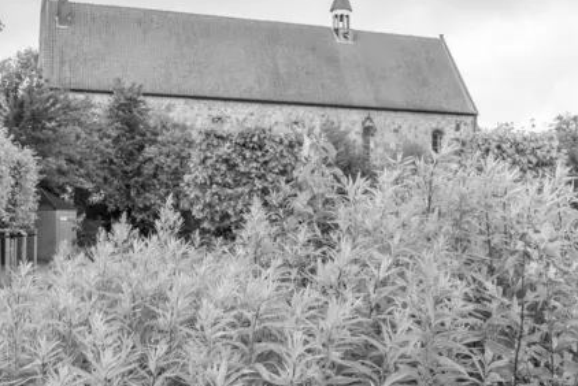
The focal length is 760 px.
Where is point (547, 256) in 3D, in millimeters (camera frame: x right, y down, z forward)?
(917, 226, 2673)

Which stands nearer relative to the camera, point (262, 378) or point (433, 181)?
point (262, 378)

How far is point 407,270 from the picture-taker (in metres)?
2.86

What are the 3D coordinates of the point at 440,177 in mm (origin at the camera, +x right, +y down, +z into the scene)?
(746, -78, 3735)

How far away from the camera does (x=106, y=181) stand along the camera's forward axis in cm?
3285

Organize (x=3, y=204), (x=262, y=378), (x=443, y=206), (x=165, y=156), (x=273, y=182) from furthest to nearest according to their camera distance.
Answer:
(x=165, y=156)
(x=3, y=204)
(x=273, y=182)
(x=443, y=206)
(x=262, y=378)

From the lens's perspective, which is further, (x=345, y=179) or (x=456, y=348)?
(x=345, y=179)

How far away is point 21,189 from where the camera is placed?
18.5 meters

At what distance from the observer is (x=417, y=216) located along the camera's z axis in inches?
134

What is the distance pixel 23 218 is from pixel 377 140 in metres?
32.1

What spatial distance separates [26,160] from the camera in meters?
18.6

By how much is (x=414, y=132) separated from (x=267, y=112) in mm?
9733

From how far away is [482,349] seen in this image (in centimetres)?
284

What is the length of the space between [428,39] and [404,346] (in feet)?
175

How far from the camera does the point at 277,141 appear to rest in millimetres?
13652

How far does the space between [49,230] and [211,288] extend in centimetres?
2836

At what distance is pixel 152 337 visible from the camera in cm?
248

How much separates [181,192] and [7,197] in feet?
49.5

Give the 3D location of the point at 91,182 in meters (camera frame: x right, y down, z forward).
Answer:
(-8.01, -0.41, 31.09)

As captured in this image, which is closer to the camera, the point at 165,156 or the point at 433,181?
the point at 433,181

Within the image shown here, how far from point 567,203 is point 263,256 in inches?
56.7

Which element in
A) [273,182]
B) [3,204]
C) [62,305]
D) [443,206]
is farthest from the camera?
[3,204]

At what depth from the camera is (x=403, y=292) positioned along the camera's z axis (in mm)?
2658
